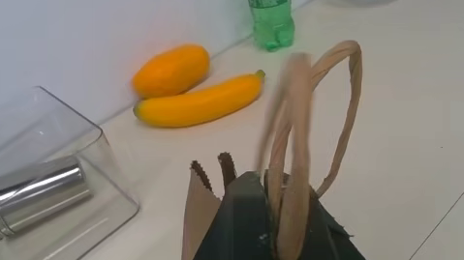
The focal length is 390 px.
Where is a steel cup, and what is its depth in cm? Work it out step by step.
Location: (28, 197)
Endpoints: (23, 168), (40, 220)
Apparent span = √((40 − 23)² + (220 − 168)²) = 55 px
Physical span ≈ 5.1 cm
Depth = focal length × physical span ÷ apparent span = 390 × 5.1 ÷ 55 = 36.2 cm
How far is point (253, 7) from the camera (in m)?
0.539
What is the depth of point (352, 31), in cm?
57.2
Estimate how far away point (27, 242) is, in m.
0.342
